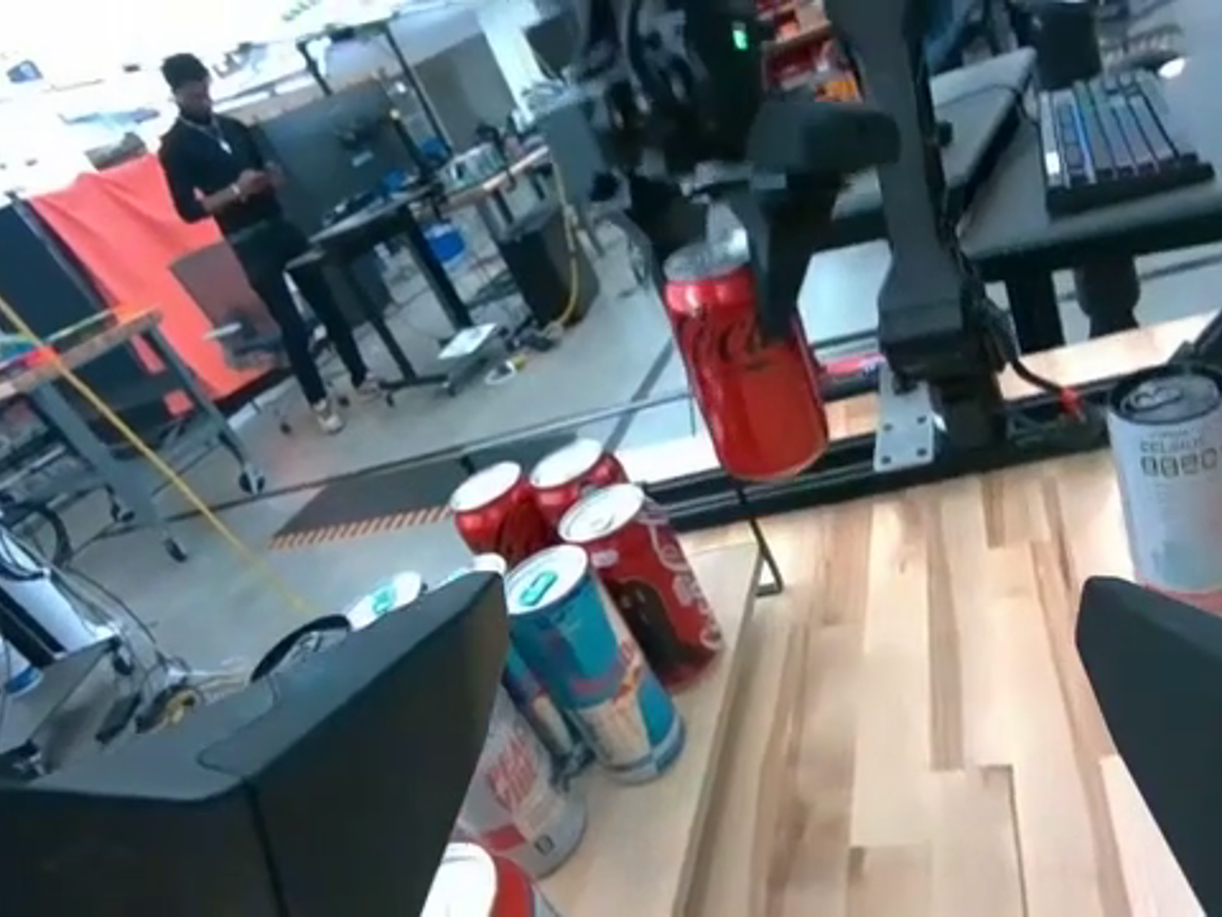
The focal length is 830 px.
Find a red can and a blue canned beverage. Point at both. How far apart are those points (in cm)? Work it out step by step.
Red can: at (749, 373), depth ≈ 41.3 cm
Blue canned beverage: at (568, 632), depth ≈ 41.7 cm
Difference in the image plane ≈ 15.9 cm
Depth difference = 41.7 - 41.3 = 0.4 cm
Distance = √(difference in the image plane² + depth difference²) = √(15.9² + 0.4²) = 15.9 cm
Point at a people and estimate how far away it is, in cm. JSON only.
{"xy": [222, 177], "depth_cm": 368.4}
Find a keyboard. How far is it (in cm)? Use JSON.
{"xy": [1116, 151], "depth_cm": 90.2}
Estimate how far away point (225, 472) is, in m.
4.332
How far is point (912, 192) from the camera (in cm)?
58.6
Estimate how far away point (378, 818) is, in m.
0.074
